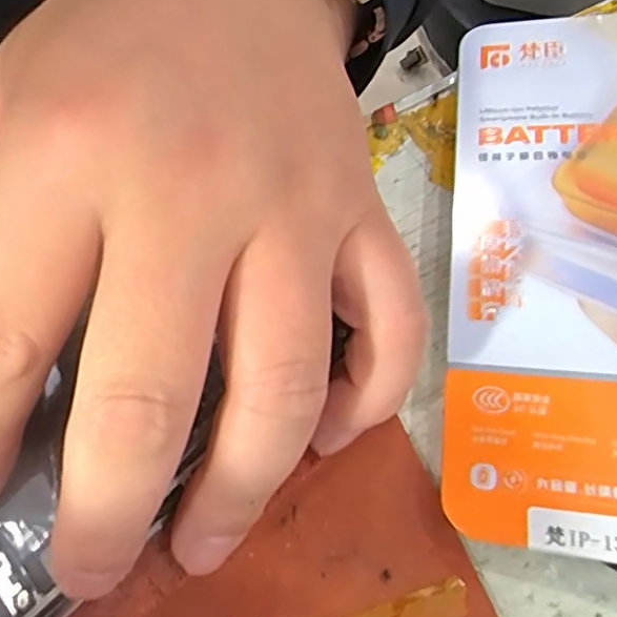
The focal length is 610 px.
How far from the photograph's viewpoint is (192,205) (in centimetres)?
12.0

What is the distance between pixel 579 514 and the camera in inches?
6.45

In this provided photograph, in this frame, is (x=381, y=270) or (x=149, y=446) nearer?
(x=149, y=446)

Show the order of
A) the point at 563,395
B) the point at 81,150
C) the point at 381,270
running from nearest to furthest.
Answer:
the point at 81,150 < the point at 381,270 < the point at 563,395

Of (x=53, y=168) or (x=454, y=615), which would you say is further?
(x=454, y=615)

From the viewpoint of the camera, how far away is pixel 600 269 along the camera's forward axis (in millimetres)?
180

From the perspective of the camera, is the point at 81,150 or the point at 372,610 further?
the point at 372,610

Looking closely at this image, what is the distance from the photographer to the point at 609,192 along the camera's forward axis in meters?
0.184

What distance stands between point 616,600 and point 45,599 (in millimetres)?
150

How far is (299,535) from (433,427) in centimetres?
5.2

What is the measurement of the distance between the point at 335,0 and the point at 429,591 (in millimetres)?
166

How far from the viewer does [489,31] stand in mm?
213

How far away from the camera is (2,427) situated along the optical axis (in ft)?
0.426

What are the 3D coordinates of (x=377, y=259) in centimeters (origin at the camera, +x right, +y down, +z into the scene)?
(1.6, -1.2, 14.0)

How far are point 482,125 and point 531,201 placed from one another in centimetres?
3.3

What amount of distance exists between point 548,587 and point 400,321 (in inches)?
3.89

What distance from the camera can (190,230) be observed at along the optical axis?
119mm

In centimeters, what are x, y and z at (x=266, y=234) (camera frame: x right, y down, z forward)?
(-0.9, -1.6, 12.6)

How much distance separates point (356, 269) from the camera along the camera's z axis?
14.0cm

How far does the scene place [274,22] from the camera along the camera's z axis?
0.145 meters

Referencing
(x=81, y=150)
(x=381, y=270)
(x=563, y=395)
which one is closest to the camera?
(x=81, y=150)

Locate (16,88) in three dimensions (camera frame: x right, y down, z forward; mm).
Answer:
(-61, -46, 121)

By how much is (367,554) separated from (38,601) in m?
0.085
